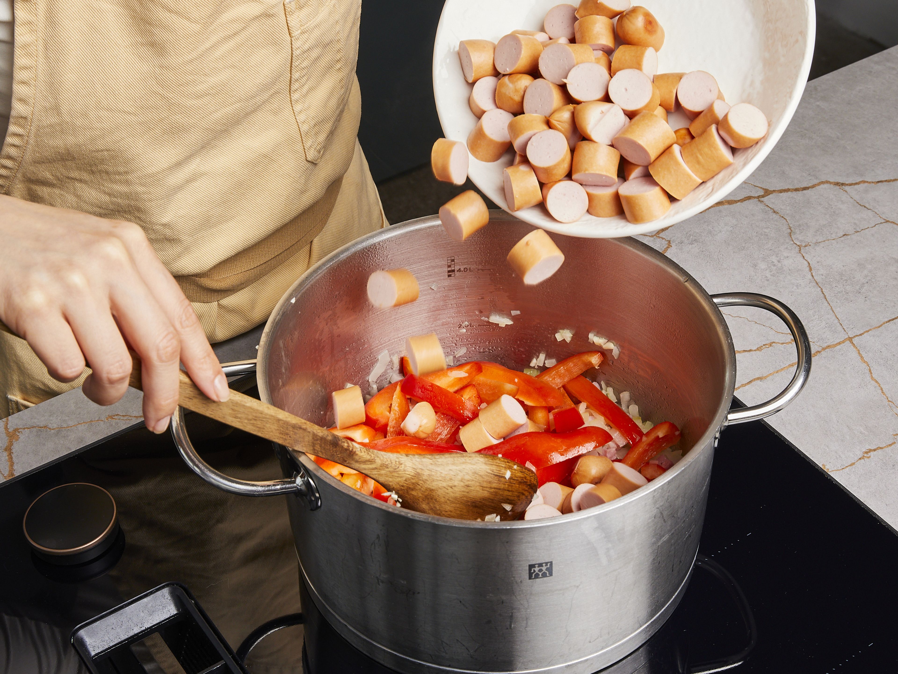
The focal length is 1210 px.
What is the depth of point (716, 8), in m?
0.65
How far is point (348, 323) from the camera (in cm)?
71.7
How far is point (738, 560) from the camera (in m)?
0.65
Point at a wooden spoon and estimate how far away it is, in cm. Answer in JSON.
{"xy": [388, 469], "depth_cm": 58.4}
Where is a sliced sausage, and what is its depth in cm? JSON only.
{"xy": [644, 139], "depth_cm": 61.9}
